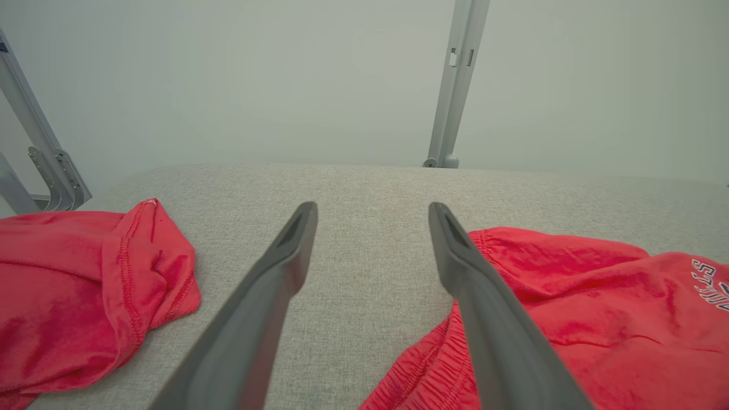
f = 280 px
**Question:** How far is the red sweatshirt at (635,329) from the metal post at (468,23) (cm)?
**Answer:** 60.8cm

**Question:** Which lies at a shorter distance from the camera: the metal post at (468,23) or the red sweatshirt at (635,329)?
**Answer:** the red sweatshirt

